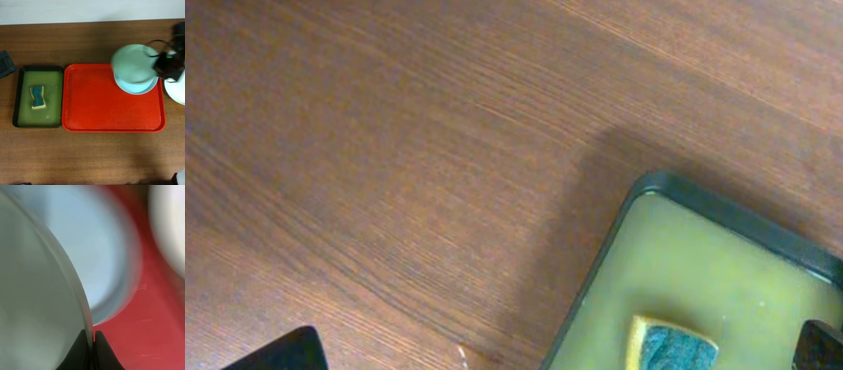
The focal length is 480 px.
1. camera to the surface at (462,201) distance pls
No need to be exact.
~36 cm
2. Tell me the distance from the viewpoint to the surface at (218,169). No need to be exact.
~37 cm
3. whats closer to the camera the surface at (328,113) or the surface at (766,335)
The surface at (766,335)
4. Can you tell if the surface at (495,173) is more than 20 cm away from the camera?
Yes
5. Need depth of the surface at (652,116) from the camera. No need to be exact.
~37 cm
